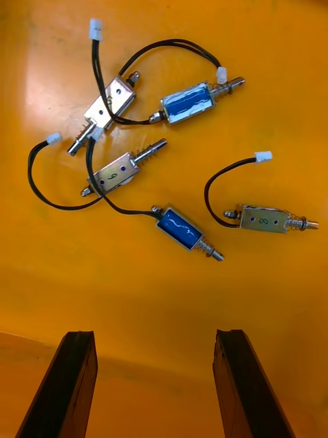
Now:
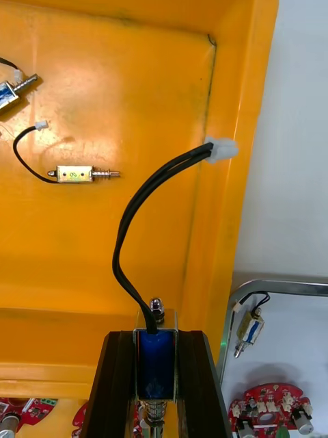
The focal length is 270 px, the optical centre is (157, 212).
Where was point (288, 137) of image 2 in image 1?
out of view
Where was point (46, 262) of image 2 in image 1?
[184, 317]
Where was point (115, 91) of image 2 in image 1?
out of view
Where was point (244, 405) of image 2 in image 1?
out of view
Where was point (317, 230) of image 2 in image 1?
out of view
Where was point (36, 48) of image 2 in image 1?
[246, 41]
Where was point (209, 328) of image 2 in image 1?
out of view
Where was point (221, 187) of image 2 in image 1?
out of view
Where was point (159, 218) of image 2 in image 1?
out of view
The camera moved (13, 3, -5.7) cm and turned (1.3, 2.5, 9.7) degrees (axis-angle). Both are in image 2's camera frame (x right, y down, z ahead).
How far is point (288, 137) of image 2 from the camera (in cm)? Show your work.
Match in image 1: out of view, so can't triangulate
Depth by eye ≈ 25.6 cm
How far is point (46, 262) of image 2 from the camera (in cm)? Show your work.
Match in image 1: (184, 317)
Lens distortion: small
Without the rotation = (184, 317) rotated by (-1.3, -2.5, -9.7) degrees = (190, 318)
Parallax in x = 190 - 46 = 144 px
Pixels from centre = 190 - 157 = 33 px
Depth = (focal length * move right - pixels from centre * move ahead) / parallax = (270 * 13 - 33 * (-5.7)) / 144 = (3510 - (-188.1)) / 144 = 3698.1 / 144 = 25.7 cm
